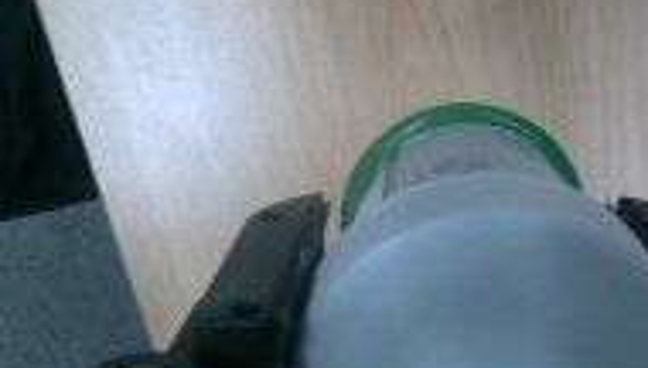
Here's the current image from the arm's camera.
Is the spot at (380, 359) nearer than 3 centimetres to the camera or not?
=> no
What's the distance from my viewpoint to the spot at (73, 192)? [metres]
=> 0.354 metres
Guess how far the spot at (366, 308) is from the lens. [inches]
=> 3.0 inches
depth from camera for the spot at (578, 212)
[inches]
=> 2.9 inches
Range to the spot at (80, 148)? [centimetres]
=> 33.3 centimetres
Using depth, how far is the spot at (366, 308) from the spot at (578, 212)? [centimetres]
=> 2.4 centimetres
